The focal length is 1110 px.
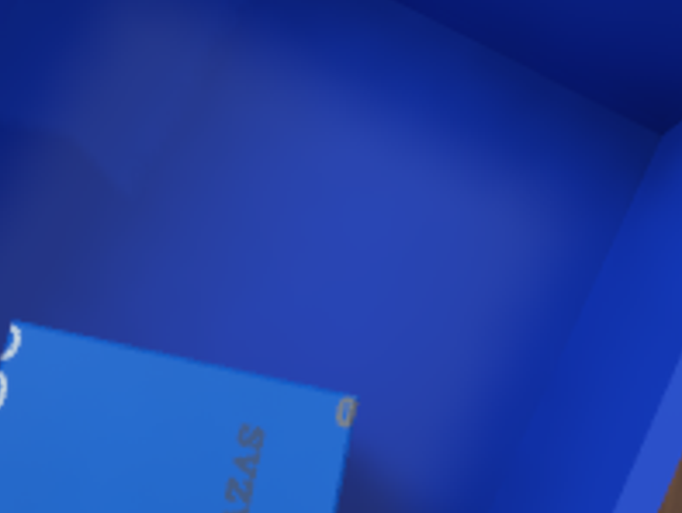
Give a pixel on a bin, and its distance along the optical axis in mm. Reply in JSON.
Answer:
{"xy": [140, 136], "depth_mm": 253}

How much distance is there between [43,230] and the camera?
0.25 meters

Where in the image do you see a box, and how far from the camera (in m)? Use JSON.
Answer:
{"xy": [157, 473], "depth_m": 0.182}

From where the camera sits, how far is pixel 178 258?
249 mm

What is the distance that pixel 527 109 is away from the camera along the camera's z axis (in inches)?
10.42

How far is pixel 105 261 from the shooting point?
9.72 inches

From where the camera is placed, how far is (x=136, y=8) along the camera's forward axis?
259 mm

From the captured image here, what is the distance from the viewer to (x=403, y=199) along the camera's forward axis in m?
0.26

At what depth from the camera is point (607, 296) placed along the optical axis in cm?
24.0

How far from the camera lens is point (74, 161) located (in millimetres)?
251
